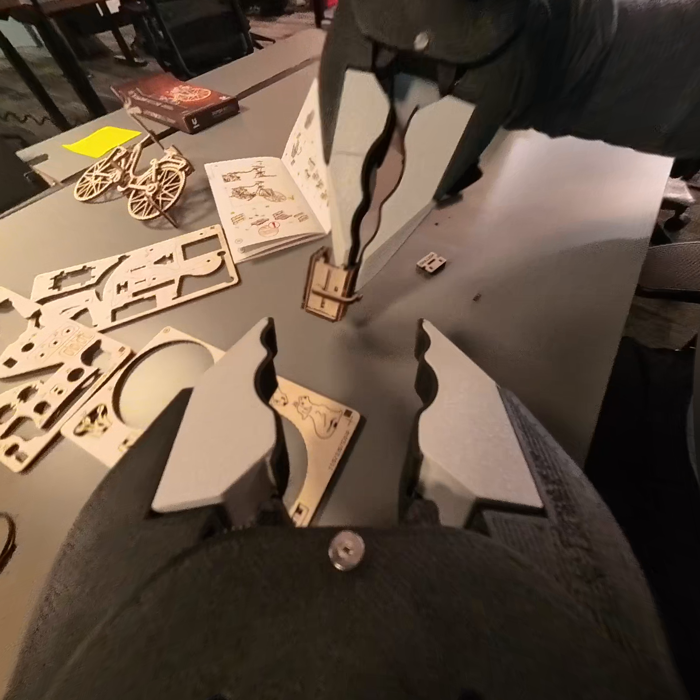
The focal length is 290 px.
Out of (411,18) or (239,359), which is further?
(411,18)

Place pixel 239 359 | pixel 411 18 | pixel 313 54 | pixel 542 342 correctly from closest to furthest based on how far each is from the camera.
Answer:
pixel 239 359 → pixel 411 18 → pixel 542 342 → pixel 313 54

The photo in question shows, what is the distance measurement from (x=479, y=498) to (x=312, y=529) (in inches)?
1.39

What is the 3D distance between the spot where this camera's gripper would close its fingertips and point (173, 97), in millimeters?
547

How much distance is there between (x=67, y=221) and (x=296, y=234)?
0.876 ft

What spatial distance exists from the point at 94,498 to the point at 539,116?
0.969 ft

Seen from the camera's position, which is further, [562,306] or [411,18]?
[562,306]

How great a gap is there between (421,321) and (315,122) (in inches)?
11.09

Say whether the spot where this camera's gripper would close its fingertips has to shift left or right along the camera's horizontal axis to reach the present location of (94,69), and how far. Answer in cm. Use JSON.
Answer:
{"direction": "left", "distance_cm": 272.8}

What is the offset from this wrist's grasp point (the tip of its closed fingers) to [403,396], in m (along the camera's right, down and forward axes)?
(0.033, 0.044, 0.031)

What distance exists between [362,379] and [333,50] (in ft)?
0.556

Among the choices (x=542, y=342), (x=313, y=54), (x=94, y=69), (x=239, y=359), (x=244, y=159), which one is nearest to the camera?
(x=239, y=359)

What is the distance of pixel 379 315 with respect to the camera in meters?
0.219

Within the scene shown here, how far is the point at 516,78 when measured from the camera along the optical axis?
127mm

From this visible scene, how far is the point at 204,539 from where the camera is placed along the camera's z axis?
55mm

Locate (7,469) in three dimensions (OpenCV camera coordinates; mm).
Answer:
(-205, 71, 176)

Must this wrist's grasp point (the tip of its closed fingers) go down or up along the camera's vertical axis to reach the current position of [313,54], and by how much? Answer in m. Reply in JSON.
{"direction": "up", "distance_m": 0.578}

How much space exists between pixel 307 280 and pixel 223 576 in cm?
15.1

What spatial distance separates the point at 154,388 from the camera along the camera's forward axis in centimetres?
19.9

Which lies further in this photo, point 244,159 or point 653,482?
point 244,159

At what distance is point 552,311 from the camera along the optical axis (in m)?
0.210

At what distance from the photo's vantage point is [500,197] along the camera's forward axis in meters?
0.289

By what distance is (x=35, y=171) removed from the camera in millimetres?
401

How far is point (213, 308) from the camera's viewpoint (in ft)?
0.772

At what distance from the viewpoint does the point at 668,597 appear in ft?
0.611

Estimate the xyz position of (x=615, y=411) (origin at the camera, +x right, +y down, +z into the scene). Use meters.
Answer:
(0.230, 0.053, 0.255)

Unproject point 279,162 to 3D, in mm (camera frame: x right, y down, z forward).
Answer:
(-83, -221, 347)
